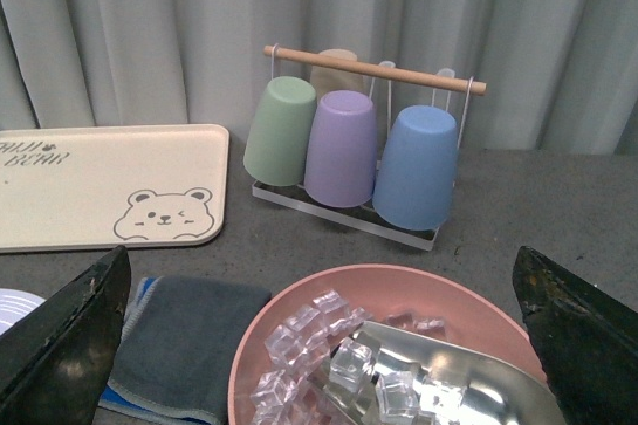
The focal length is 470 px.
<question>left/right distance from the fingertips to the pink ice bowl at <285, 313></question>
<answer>0.1 cm to the left</answer>
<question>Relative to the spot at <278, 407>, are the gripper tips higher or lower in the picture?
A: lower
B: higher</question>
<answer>B</answer>
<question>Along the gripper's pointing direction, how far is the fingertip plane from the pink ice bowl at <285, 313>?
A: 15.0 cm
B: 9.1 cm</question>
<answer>A</answer>
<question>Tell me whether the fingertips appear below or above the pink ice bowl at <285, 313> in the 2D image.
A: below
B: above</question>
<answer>B</answer>
